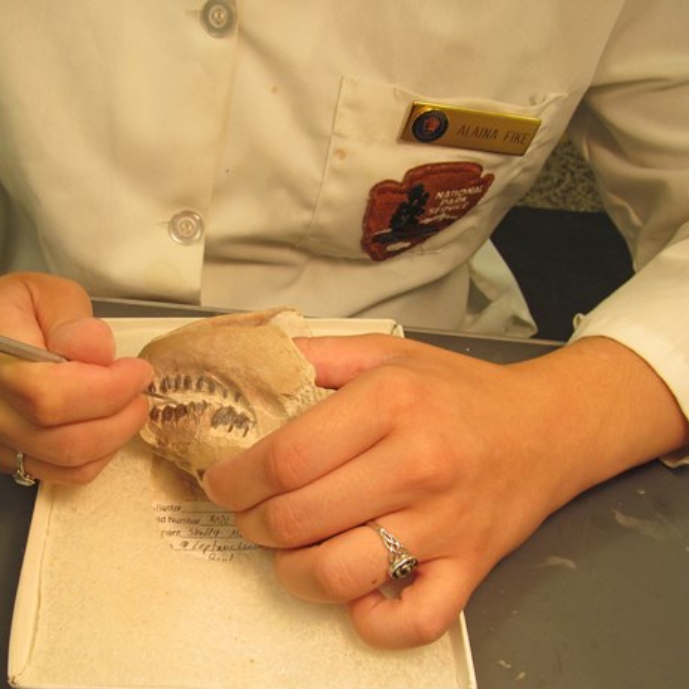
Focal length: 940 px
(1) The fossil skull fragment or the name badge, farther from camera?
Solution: name badge
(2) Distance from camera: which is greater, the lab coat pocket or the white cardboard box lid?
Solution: lab coat pocket
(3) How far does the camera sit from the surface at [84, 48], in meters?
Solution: 0.424
